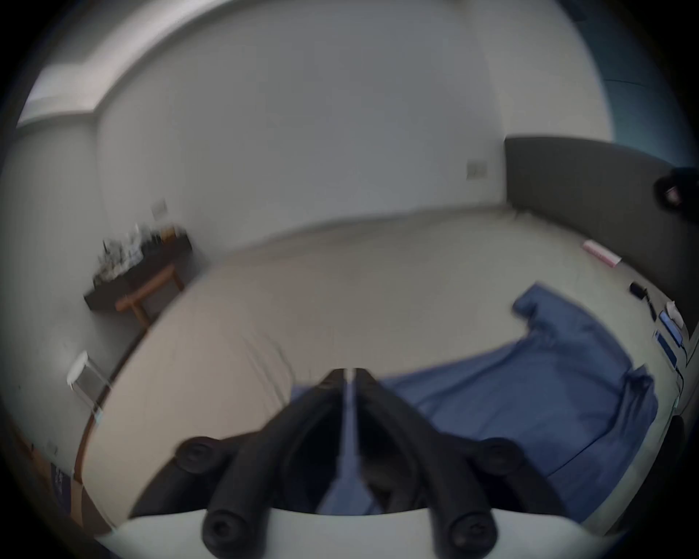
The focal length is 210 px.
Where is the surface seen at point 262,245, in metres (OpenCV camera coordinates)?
(-0.505, -0.200, 1.121)

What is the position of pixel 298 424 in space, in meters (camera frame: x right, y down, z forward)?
(-0.018, 0.051, 0.061)

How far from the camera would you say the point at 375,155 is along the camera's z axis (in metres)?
1.031

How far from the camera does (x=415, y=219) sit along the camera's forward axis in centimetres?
100.5

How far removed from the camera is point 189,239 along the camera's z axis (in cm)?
116.6

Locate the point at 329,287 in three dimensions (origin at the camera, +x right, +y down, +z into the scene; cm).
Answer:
(-5.9, 2.0, 59.8)

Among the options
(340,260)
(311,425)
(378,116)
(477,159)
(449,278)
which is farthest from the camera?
(477,159)

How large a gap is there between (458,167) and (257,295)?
1.326m

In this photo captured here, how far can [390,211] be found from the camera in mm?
1204

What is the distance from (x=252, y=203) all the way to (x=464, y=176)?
52.96 inches

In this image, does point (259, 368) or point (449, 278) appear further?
point (449, 278)

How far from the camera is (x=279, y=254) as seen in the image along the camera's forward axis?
921 millimetres

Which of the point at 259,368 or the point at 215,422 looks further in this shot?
the point at 259,368

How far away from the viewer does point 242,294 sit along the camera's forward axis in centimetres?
65.9

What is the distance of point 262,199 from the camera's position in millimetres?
1103

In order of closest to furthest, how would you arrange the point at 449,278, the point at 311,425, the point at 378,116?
the point at 311,425, the point at 449,278, the point at 378,116

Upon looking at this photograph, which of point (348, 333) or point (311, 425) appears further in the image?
point (348, 333)

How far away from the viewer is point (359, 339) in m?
0.400

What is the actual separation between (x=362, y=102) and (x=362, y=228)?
0.743 m

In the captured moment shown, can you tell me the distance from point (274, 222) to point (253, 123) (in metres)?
0.626

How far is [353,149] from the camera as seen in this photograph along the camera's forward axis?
3.310 feet

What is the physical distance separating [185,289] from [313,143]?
45.60 inches

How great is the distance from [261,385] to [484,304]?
49.5 centimetres
